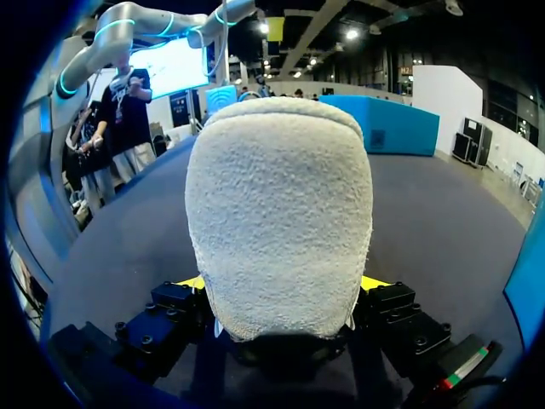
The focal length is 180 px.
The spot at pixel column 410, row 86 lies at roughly 148.9 inches from the camera.
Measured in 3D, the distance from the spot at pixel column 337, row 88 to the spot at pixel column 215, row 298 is 274.2 inches.
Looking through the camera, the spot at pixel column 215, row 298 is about 2.5 inches away.
